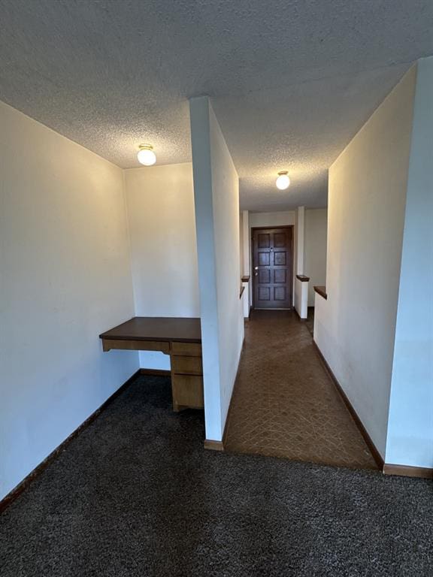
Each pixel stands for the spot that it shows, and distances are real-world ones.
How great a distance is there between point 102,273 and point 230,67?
1925 millimetres

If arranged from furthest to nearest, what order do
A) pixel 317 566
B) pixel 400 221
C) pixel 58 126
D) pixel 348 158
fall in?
pixel 348 158 > pixel 58 126 > pixel 400 221 > pixel 317 566

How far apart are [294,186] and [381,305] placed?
261cm

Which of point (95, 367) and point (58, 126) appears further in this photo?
point (95, 367)

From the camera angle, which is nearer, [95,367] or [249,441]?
[249,441]

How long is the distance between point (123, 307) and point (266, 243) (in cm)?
430

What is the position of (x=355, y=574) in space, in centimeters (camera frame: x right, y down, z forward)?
(63, 129, 110)

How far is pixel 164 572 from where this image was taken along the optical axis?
3.72 ft

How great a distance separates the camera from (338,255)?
2602mm

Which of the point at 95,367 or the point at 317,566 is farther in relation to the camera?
the point at 95,367

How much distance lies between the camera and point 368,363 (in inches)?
72.1

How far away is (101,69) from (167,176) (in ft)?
4.56

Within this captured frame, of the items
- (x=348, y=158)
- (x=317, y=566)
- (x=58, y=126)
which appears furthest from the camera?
(x=348, y=158)

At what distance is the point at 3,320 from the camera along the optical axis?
149cm

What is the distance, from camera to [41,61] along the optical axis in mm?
1193

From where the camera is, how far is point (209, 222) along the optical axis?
63.1 inches

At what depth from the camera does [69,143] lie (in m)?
2.00

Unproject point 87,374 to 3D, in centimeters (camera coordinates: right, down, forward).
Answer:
(-116, 78, 220)

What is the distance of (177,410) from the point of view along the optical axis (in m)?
2.31

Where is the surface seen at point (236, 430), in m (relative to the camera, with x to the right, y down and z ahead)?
(0.17, 1.20, 2.05)

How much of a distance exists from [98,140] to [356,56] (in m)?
1.87

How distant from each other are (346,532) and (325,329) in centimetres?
211

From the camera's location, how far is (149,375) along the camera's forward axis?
3.05 m
